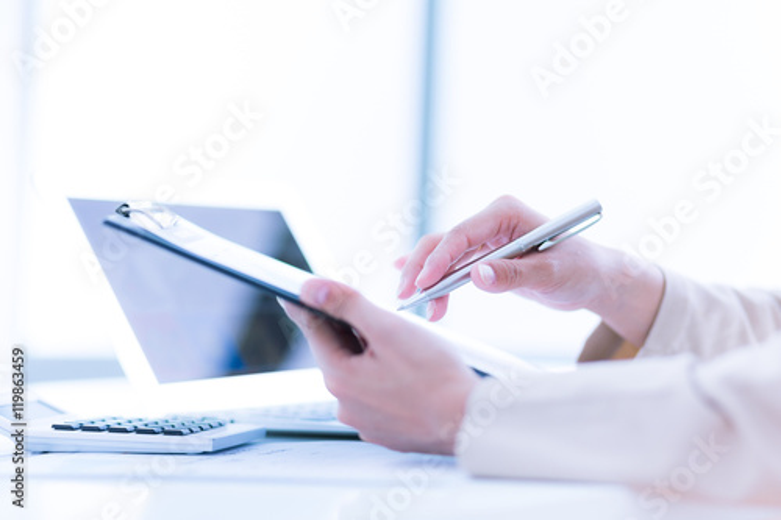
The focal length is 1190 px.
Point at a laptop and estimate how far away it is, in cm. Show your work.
Pixel: (210, 324)
Opposite edges: (69, 199), (353, 436)
Size in the image = √((353 − 69)² + (436 − 199)²) = 370 px
Real size ≈ 25.9 cm
Distance = focal length × real size / size in the image = 1190 × 25.9 / 370 = 83.3 cm
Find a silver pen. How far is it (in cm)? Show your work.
Pixel: (516, 250)
Opposite edges: (399, 308), (600, 208)
Size in the image = √((600 − 399)² + (308 − 208)²) = 225 px
Real size ≈ 15.4 cm
Distance = focal length × real size / size in the image = 1190 × 15.4 / 225 = 81.4 cm
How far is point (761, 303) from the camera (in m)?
0.838
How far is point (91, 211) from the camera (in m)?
0.812
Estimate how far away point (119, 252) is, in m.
0.795
